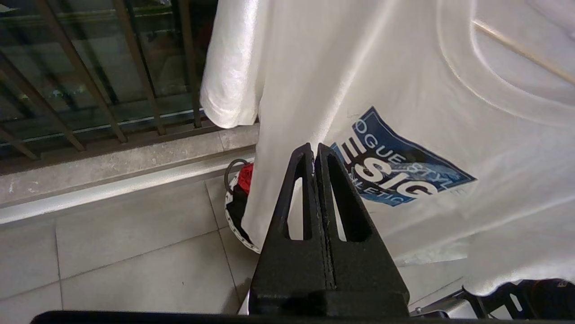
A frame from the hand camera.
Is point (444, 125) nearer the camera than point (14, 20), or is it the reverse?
point (444, 125)
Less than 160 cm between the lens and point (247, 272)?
yep
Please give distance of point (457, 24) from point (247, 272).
104.2 cm
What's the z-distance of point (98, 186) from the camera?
85.9 cm
